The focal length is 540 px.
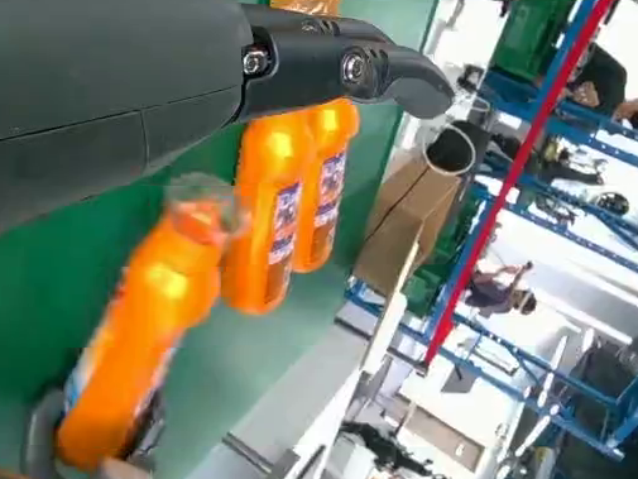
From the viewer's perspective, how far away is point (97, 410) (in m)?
0.435

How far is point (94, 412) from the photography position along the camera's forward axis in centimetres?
43.6

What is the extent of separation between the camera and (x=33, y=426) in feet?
1.460

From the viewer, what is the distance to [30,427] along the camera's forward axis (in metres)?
0.448

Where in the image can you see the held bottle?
[138, 346]

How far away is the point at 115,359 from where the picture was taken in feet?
1.404
